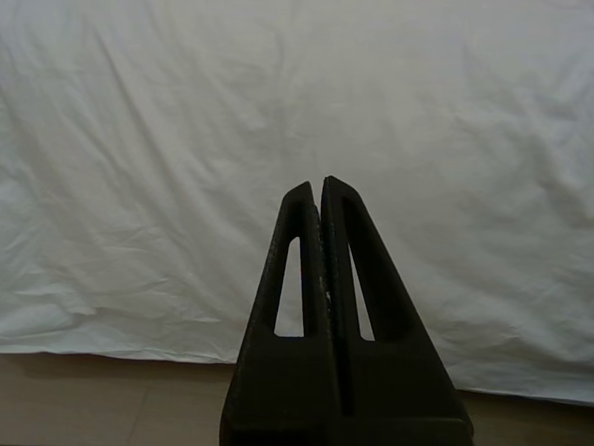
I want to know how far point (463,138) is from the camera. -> 0.452 m
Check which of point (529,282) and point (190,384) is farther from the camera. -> point (190,384)
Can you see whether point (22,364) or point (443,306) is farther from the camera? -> point (22,364)
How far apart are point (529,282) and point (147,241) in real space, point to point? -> 0.412 m
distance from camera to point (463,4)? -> 0.475 m
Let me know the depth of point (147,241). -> 0.512 m
